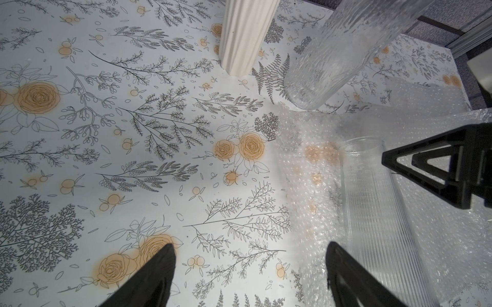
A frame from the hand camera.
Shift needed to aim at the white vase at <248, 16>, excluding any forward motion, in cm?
Go 0.0 centimeters to the right and 12.7 centimeters up.
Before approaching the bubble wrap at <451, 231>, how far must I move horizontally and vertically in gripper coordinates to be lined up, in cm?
In the gripper's own frame, pointing the fingers straight at the bubble wrap at <451, 231> calls for a shift of 36.6 centimeters to the right and 17.1 centimeters down.
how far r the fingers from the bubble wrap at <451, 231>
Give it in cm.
Distance is 43.3 centimeters.
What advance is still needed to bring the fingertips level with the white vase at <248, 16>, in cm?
16.9 centimeters along the approach axis.
